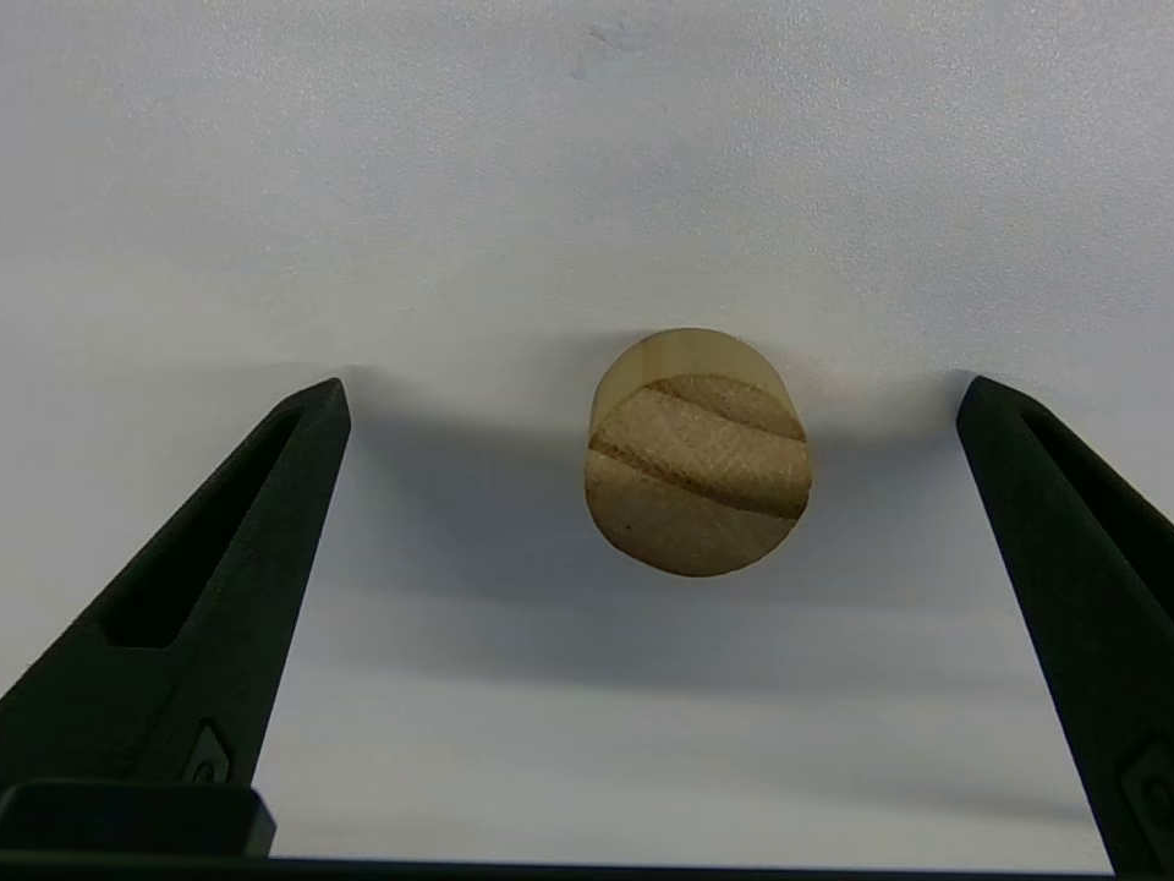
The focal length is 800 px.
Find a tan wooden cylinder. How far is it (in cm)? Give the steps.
Position in the image: (696, 457)
Opposite edges: (589, 439), (810, 466)
Span in pixels = √((810 - 589)² + (466 - 439)²) = 223 px
Physical span ≈ 2.9 cm
Depth = focal length · physical span / span in pixels = 800 · 2.9 / 223 = 10.4 cm
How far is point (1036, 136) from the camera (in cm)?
12.0
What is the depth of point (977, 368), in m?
0.134
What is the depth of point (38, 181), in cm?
13.3
